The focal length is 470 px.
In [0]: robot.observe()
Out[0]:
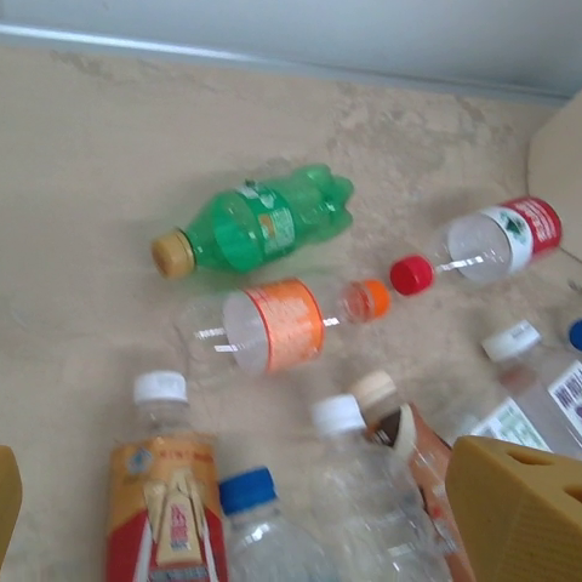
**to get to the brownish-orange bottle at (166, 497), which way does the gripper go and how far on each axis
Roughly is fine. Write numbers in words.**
Twenty-nine millimetres left, then one hundred sixteen millimetres down, then eighty-eight millimetres forward

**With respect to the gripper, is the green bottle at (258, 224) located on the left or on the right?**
Right

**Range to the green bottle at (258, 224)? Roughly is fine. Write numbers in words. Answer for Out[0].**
Three hundred seventeen millimetres

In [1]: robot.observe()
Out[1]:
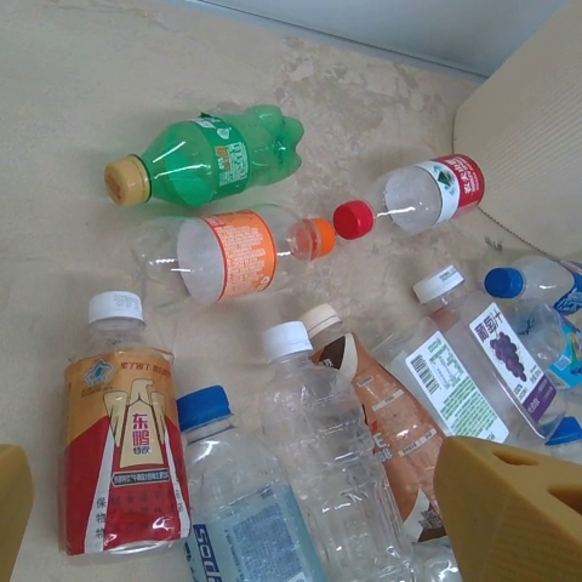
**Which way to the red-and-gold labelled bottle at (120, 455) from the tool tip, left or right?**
Left

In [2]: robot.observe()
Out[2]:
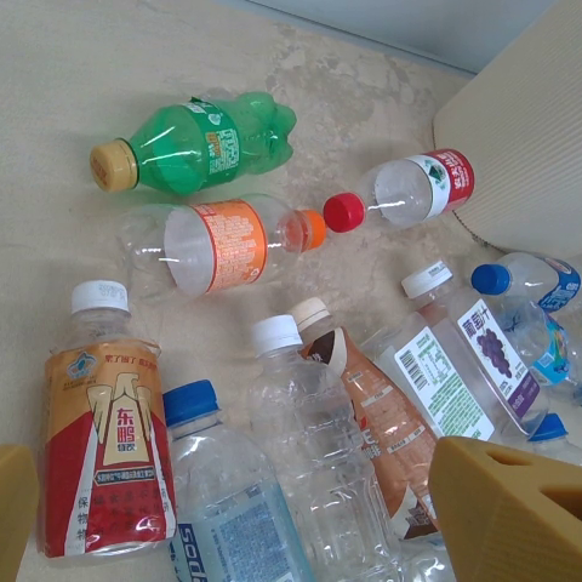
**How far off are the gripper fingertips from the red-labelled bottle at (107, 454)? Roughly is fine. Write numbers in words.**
One hundred twenty-nine millimetres

